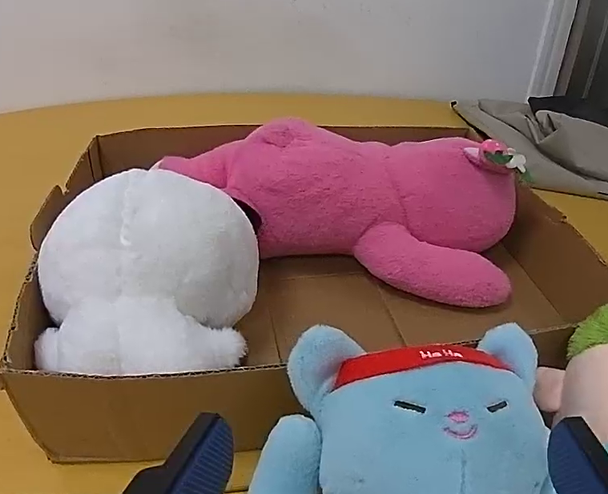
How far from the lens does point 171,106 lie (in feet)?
2.787

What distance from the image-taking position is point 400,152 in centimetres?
45.1

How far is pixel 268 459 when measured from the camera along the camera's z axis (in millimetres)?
218

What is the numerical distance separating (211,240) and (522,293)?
1.004ft

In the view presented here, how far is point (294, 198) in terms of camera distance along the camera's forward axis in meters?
0.405

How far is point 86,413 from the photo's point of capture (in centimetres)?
24.8

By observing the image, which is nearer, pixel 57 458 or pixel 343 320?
pixel 57 458

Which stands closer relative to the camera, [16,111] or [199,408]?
[199,408]

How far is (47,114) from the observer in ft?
2.684

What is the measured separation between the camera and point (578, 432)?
0.299ft

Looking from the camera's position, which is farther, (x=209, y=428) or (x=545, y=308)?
(x=545, y=308)

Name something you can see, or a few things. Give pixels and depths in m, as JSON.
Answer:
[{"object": "box", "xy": [130, 412], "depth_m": 0.252}, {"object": "pink plush", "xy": [377, 204], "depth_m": 0.420}, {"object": "white plush", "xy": [145, 276], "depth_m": 0.283}]

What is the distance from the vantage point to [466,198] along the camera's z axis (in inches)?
16.62

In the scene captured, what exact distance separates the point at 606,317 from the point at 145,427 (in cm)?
29.0

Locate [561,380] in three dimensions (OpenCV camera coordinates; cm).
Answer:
(16.5, 8.6, 27.8)

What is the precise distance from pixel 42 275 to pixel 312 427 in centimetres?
20.7

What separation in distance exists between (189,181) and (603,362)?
290mm

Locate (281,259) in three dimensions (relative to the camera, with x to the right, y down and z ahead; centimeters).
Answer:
(-2.1, 1.2, 45.9)
